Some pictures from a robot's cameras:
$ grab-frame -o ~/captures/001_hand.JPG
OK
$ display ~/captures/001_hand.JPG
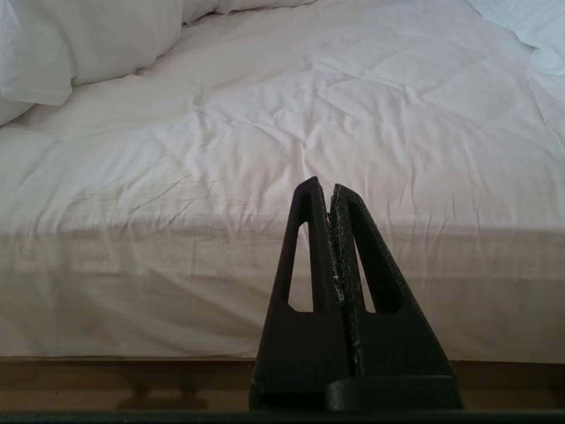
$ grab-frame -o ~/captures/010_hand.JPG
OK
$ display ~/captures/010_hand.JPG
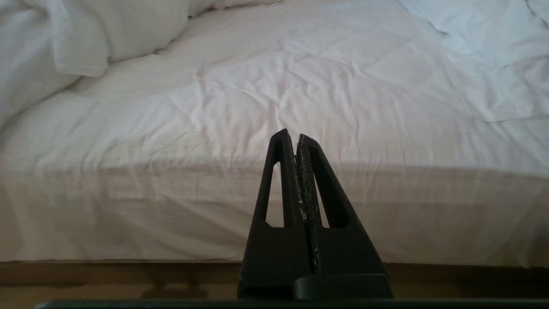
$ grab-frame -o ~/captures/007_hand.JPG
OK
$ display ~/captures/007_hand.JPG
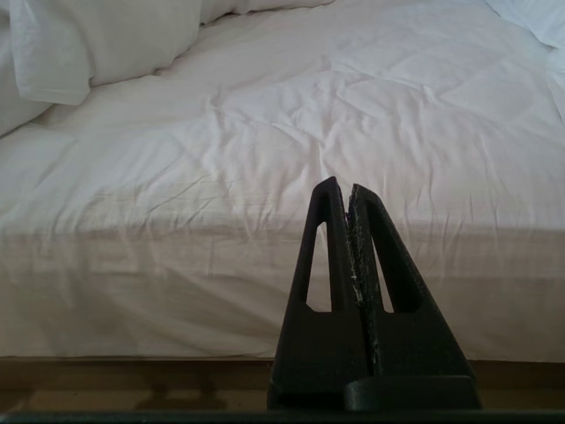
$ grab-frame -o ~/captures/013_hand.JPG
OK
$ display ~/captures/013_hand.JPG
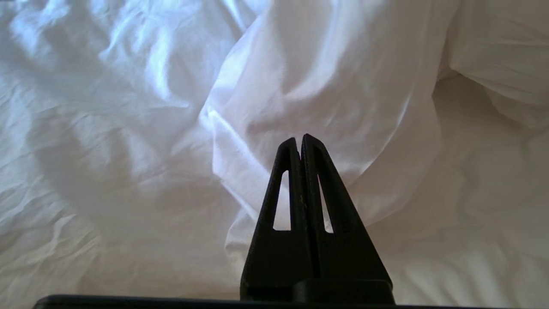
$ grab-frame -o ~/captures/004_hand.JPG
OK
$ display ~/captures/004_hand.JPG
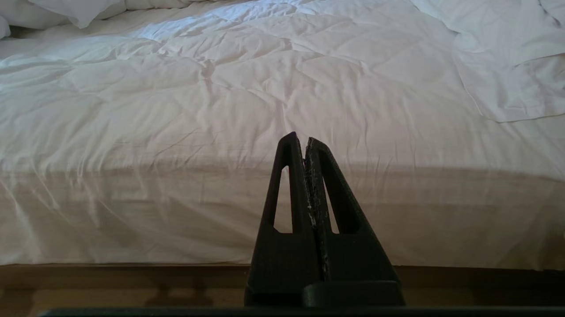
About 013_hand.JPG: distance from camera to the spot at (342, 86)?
15.4cm

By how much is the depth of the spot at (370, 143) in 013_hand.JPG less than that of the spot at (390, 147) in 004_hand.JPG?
22.2cm

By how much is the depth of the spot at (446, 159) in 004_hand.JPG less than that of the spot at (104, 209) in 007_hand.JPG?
7.6cm

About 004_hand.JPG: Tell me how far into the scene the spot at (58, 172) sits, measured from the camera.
42.1cm

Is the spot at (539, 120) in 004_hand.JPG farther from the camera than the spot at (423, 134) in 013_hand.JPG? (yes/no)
Yes

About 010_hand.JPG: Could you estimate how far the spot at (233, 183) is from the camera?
42.3cm

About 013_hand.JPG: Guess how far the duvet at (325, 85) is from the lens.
15.3cm

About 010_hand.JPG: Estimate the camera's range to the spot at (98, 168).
43.1cm

